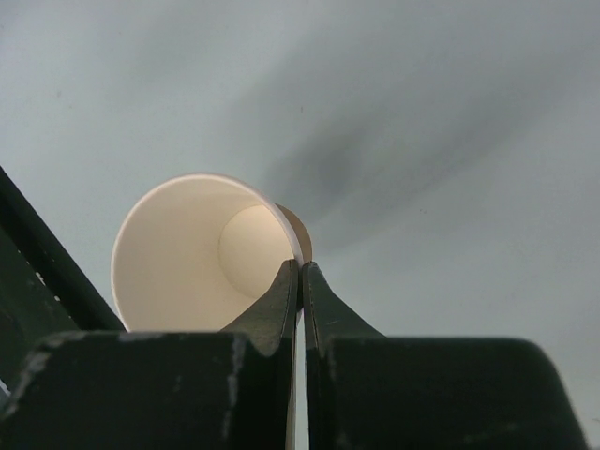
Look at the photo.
When you look at this photo, can you tell me which of the two, the point at (37, 264) or the point at (323, 293), is positioned farther away from the camera that took it? The point at (37, 264)
What's the z-distance of the point at (261, 324) from the camera? 0.084 m
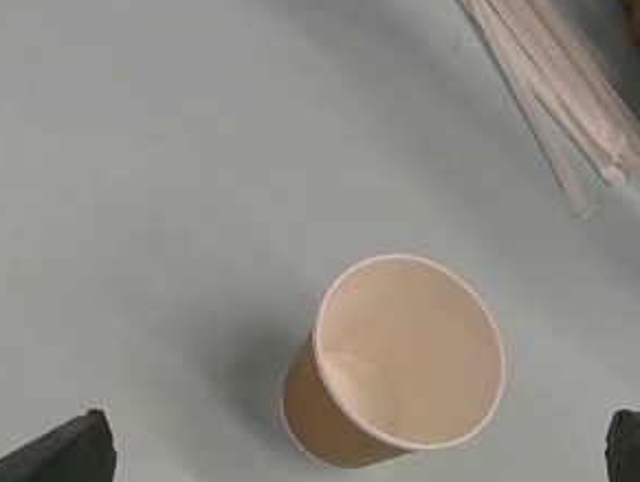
When you look at this photo, can you tell me which of the two, the point at (577, 293) or the point at (533, 49), is positioned farther away from the camera that took it? The point at (533, 49)
What's the z-distance of the point at (306, 436) from the camera? 0.399 m
